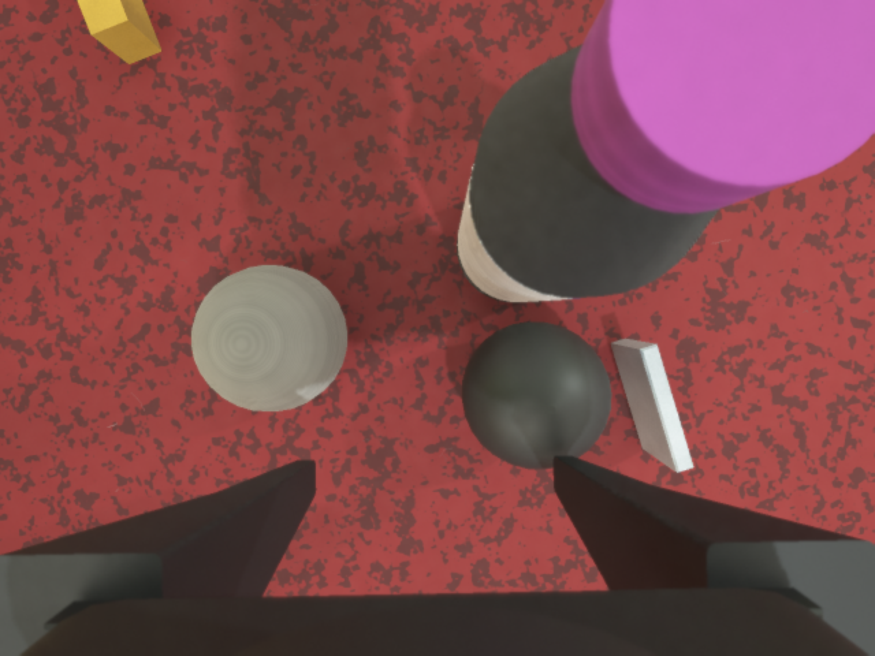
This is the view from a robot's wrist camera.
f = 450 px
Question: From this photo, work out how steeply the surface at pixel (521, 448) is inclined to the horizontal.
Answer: 39°.

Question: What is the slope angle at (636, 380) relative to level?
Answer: 90°.

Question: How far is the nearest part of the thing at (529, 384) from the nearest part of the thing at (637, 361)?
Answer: 0.015 metres.

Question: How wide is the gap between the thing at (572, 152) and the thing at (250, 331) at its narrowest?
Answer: 0.052 metres.

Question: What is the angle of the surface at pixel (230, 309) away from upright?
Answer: 64°.

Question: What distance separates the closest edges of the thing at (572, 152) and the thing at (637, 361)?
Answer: 0.037 metres.

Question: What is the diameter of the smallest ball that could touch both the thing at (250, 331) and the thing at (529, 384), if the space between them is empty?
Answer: 0.048 metres.

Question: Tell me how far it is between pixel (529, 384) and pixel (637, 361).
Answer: 0.057 metres.

